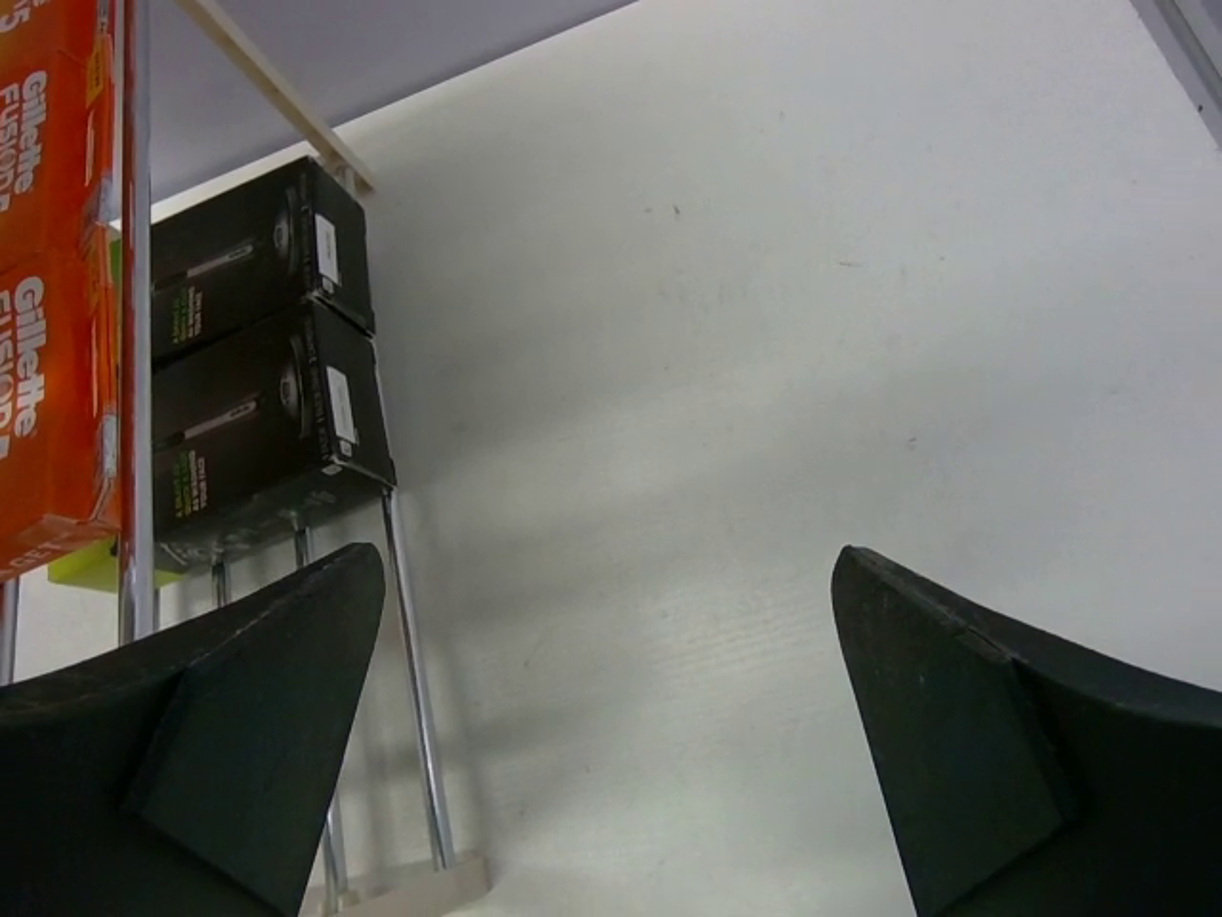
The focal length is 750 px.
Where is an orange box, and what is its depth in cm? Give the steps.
Location: (58, 300)
Edges: (59, 256), (59, 556)
Size in pixels = 556 − 256 = 300 px
Real size ≈ 9.8 cm
Distance from the camera = focal length × real size / size in pixels = 750 × 9.8 / 300 = 24.5 cm
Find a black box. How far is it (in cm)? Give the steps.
Location: (270, 428)
Edges: (221, 343), (294, 526)
Size in pixels = √((294 − 221)² + (526 − 343)²) = 197 px
Real size ≈ 10.4 cm
Distance from the camera = focal length × real size / size in pixels = 750 × 10.4 / 197 = 39.6 cm
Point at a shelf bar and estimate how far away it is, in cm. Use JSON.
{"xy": [138, 616], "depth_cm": 22.7}
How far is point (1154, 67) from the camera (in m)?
0.38
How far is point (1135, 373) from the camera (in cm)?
33.5
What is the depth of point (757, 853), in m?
0.32
